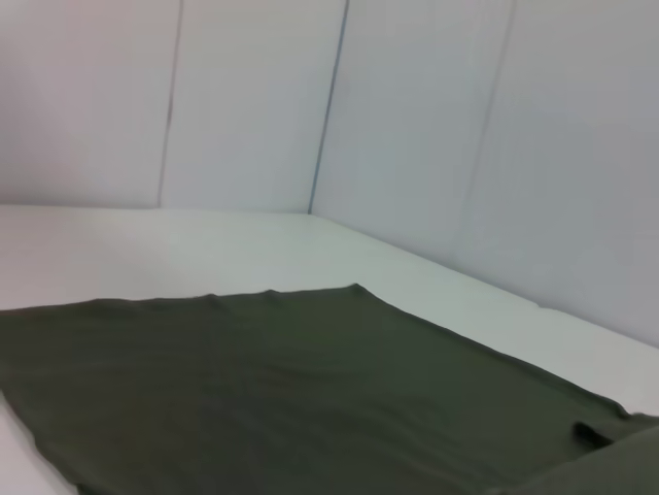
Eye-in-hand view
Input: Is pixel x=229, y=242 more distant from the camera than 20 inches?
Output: Yes.
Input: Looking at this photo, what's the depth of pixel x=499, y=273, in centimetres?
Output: Close to 109.4 centimetres.
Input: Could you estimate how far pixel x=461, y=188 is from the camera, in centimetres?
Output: About 114.7 centimetres.
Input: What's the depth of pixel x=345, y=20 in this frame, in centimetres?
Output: 136.5 centimetres, roughly.
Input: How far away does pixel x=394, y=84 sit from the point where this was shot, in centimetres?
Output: It's roughly 126.5 centimetres from the lens.
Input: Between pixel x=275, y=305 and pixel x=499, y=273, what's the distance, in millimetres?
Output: It comes to 499 millimetres.
